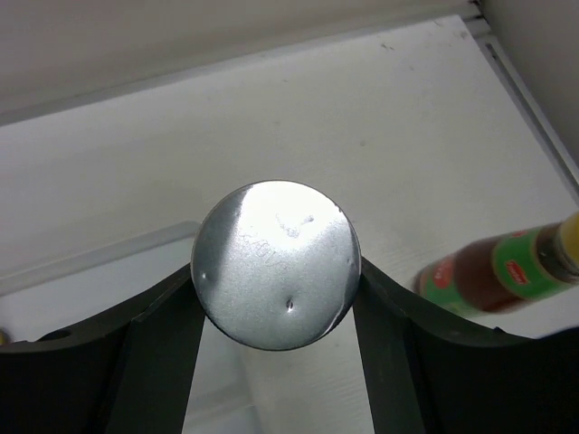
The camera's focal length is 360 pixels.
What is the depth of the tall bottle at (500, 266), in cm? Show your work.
Physical span ≈ 4.6 cm
Opposite edges: (492, 237), (512, 309)
Apparent span = √((512 − 492)² + (309 − 237)²) = 75 px
Distance = focal length × physical span ÷ apparent span = 360 × 4.6 ÷ 75 = 22.1 cm
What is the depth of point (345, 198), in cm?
36.4
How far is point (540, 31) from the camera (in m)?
0.413
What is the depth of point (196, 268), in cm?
11.9
